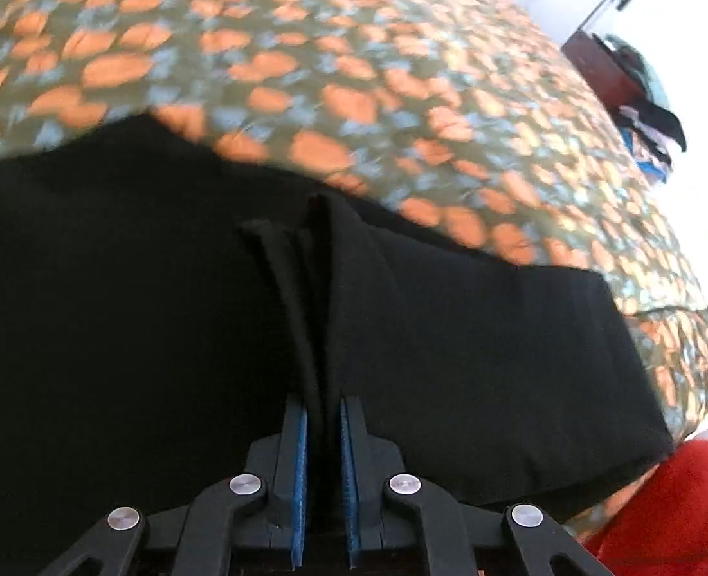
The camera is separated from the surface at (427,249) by 8 inches.
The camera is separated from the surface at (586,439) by 8 inches.
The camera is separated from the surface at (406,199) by 11 inches.
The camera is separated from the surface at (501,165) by 14 inches.
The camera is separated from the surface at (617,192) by 21 inches.
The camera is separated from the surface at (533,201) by 14 inches.
